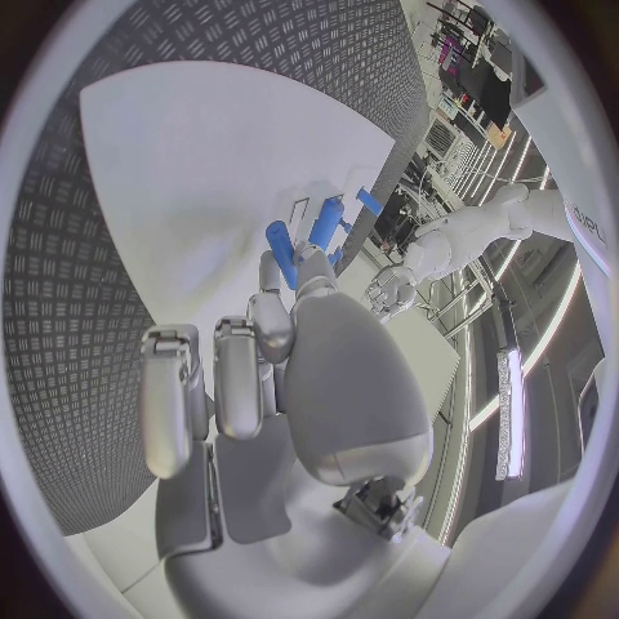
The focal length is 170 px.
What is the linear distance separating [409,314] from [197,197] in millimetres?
1292

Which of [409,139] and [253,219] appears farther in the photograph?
[409,139]

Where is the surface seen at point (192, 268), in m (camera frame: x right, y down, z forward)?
(-0.072, -0.021, 0.099)

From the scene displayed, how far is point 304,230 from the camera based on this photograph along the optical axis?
0.552ft

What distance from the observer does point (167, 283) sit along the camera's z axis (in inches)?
3.41

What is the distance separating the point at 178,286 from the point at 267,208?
0.079 m

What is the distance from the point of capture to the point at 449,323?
2003mm

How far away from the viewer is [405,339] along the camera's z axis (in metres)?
1.051

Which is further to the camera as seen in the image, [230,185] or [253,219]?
[253,219]

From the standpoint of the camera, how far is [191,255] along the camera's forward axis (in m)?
0.092

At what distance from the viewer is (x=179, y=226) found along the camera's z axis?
7.5 cm

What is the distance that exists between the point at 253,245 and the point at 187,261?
0.188 ft

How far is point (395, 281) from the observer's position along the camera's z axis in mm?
354

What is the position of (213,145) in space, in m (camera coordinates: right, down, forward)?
(-0.043, -0.063, 0.063)

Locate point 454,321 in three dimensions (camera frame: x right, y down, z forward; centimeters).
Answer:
(224.3, 15.4, 199.0)

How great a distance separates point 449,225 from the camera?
0.315 metres

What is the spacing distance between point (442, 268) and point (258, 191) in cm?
40.1

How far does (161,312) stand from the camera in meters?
0.095

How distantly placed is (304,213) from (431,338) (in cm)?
131.1

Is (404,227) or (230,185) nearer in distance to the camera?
(230,185)

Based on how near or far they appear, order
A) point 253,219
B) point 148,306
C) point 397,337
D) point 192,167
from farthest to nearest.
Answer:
point 397,337 > point 253,219 > point 148,306 > point 192,167

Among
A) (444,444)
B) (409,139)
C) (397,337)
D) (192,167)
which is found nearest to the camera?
(192,167)

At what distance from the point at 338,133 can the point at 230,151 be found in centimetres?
10.9
